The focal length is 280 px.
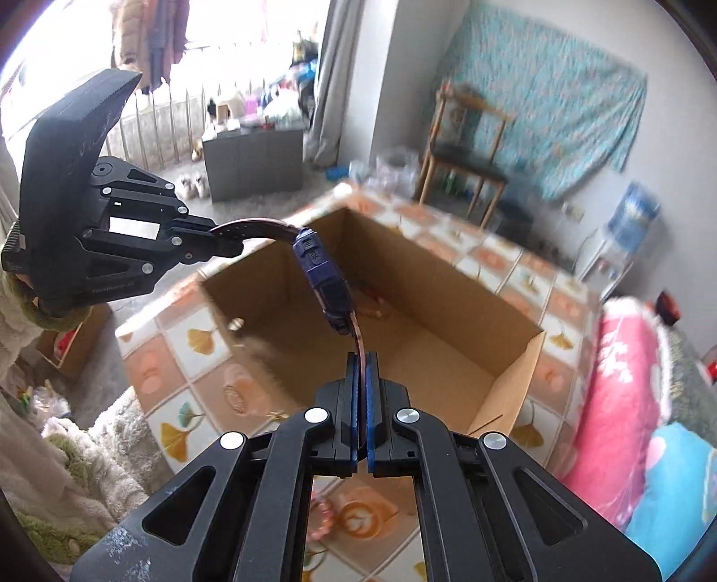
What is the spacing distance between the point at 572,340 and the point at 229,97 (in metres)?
2.05

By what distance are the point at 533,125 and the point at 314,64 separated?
1.47 meters

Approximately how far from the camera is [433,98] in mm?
1515

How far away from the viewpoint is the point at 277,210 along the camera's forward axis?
135.6 centimetres

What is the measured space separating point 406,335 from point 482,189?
1.53 m

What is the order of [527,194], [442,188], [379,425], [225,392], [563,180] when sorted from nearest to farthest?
[379,425] < [225,392] < [563,180] < [527,194] < [442,188]

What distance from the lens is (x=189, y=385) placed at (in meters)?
0.29

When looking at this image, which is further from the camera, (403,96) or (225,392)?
(403,96)

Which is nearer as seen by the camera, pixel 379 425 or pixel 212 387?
pixel 379 425

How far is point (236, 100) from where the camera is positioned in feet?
4.16

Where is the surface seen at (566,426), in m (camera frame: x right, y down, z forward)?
(0.304, 0.202, 0.300)

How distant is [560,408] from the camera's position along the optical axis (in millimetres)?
319

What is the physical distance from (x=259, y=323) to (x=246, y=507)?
0.34 metres

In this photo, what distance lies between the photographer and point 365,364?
109 millimetres

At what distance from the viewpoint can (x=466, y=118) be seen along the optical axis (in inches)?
57.34

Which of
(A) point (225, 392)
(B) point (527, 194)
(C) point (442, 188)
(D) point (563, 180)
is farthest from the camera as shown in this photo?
(C) point (442, 188)

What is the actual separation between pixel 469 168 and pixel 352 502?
1.27m

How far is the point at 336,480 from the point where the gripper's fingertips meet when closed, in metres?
0.21

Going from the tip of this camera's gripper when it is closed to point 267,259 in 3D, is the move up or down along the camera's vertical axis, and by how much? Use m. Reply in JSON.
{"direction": "up", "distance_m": 0.081}

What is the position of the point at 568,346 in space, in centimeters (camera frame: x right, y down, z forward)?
(37.3, 9.7, 40.2)

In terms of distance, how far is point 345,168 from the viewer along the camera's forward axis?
1697 mm

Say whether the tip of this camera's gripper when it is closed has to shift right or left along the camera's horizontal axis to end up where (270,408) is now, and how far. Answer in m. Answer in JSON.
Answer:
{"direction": "left", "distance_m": 0.116}

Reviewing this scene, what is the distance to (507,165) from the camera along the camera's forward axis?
149.5 centimetres

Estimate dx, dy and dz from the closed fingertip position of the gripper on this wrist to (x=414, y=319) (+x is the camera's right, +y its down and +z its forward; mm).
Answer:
(67, 0, 259)

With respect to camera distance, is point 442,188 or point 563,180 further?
point 442,188

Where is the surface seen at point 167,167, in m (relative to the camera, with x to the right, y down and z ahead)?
(-1.773, -1.129, 1.788)

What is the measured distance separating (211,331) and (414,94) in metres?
1.81
